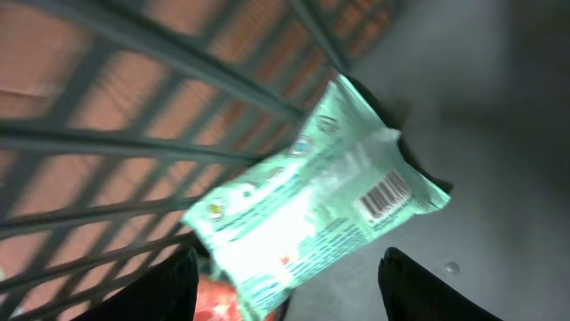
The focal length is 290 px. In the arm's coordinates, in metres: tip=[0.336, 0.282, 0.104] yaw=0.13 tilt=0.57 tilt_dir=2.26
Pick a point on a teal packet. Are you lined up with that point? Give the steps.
Teal packet: pixel (315, 201)
Going straight down, the gripper lands at: (316, 232)
Error right in the image ~ -0.001 m
Error up in the image ~ 0.015 m
Image right, in the arm's axes = (cos(yaw), sin(yaw)) = (cos(0.13), sin(0.13)) = (0.992, 0.130)
Image up, in the arm's axes = (-sin(yaw), cos(yaw)) = (-0.130, 0.992)
Move = error right * image right + error up * image up = -0.001 * (0.992, 0.130) + 0.015 * (-0.130, 0.992) = (-0.003, 0.015) m
Target = tip + move = (0.336, 0.282) + (-0.003, 0.015) = (0.333, 0.297) m
Distance to move = sqrt((-0.003)**2 + 0.015**2) = 0.015 m
Lined up (within 0.02 m)? 0.015 < 0.02, so yes
